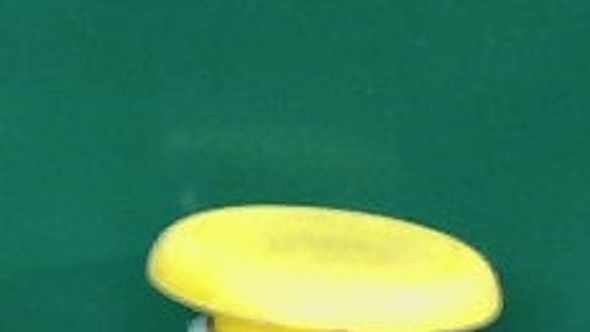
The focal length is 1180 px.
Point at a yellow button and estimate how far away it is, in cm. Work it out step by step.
Pixel: (338, 292)
Edge pixels: (148, 269), (498, 311)
Size in pixels = sqrt((498 - 148)^2 + (311 - 269)^2) = 353 px
True size ≈ 4.3 cm
Distance from the camera = focal length * true size / size in pixels = 1180 * 4.3 / 353 = 14.4 cm
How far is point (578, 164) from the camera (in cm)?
16.3
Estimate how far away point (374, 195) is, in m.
0.163
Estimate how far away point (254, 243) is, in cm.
15.0
